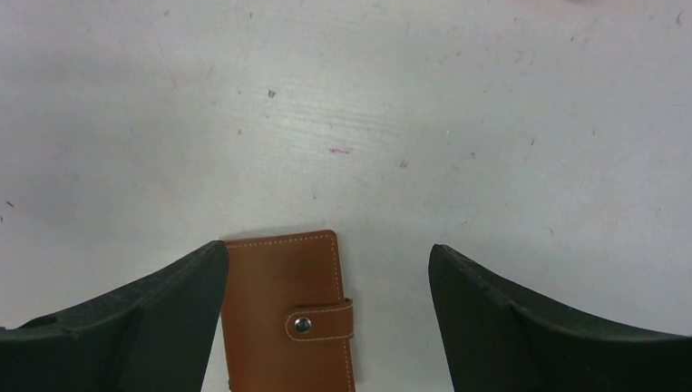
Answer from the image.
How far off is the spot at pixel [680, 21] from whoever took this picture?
Around 24.9 centimetres
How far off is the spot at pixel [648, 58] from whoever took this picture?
Around 24.9 centimetres
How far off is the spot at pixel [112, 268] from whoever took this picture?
Around 25.0 centimetres
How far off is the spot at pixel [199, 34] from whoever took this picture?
Around 24.9 centimetres
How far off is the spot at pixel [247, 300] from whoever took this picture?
Around 23.3 centimetres
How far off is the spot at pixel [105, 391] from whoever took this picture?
Around 6.7 centimetres
